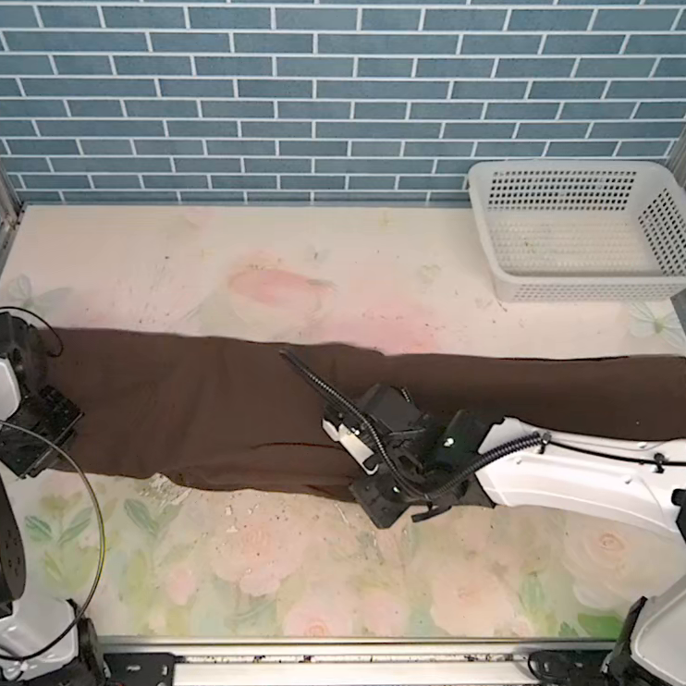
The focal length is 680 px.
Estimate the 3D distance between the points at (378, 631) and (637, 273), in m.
0.720
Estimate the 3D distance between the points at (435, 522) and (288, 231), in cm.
54.9
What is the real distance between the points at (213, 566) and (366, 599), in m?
0.192
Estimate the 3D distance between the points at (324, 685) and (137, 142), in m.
0.850
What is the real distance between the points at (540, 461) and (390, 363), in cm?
44.3
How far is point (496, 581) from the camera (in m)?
0.832
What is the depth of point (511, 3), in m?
0.966
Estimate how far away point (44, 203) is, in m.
1.237
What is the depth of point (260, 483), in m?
0.882
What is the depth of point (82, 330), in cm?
106.7
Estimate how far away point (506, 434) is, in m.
0.606
